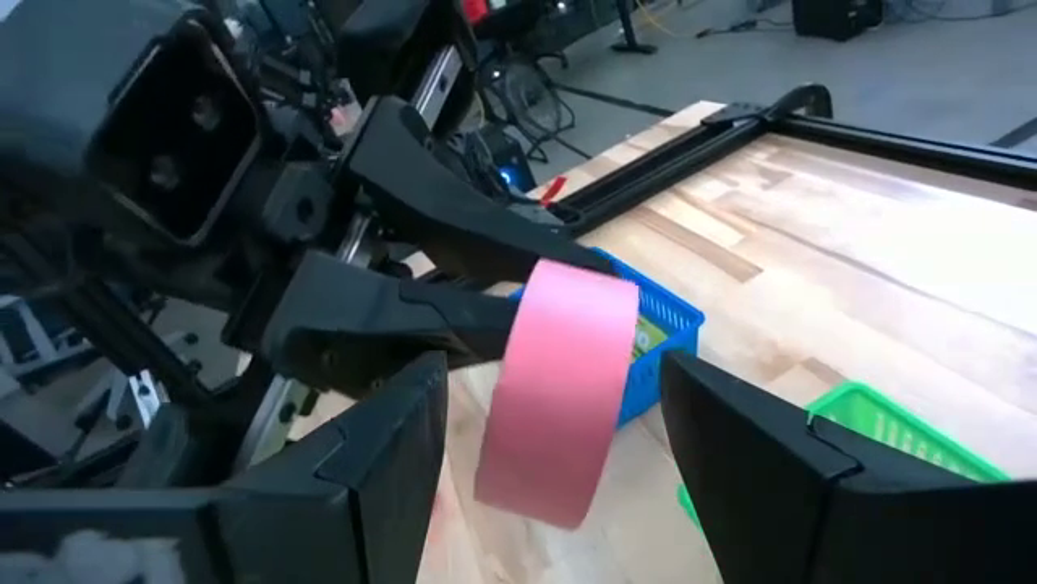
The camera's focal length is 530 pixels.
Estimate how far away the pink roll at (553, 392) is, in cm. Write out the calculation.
Real size ≈ 2.1 cm
Edges: (499, 378), (618, 410)
Apparent size = √((618 - 499)² + (410 - 378)²) = 123 px
Distance from the camera = focal length · real size / apparent size = 530 · 2.1 / 123 = 9.0 cm
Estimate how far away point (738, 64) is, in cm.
332.5
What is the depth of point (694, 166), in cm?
62.9
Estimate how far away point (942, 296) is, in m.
0.36
